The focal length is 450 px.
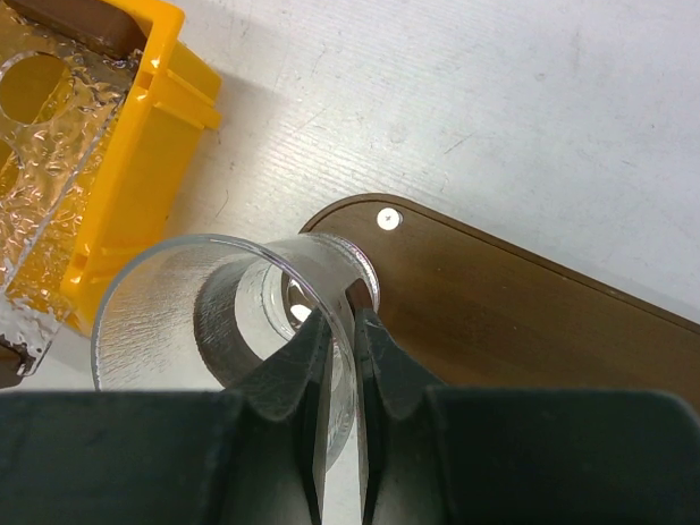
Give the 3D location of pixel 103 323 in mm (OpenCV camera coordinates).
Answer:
(-74, 18, 133)

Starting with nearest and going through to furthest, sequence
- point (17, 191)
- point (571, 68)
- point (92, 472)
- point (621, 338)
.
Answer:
point (92, 472)
point (17, 191)
point (621, 338)
point (571, 68)

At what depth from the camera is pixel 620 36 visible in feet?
0.801

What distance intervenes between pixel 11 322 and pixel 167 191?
108 mm

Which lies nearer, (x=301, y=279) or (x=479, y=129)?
(x=301, y=279)

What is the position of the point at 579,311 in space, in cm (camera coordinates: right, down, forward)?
(11.8, 2.5, 22.8)

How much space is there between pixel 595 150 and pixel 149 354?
24.6 cm

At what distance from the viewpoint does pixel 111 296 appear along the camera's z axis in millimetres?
130

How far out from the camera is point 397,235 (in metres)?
0.238

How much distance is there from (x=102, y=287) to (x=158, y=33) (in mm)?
122

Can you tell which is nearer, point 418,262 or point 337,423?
point 337,423

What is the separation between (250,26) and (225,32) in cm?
1.6

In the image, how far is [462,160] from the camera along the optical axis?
0.846 ft

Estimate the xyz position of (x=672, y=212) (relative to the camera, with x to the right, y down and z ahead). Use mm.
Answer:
(179, -28, 244)

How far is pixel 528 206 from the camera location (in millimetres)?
254

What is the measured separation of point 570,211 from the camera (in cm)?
25.1

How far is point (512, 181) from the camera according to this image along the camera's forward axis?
0.255m

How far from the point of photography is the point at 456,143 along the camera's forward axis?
258mm

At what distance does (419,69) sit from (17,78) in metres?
0.203

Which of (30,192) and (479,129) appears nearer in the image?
(30,192)

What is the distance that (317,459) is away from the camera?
73 millimetres

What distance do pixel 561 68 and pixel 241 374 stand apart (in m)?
0.235

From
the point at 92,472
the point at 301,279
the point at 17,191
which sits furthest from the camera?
the point at 17,191
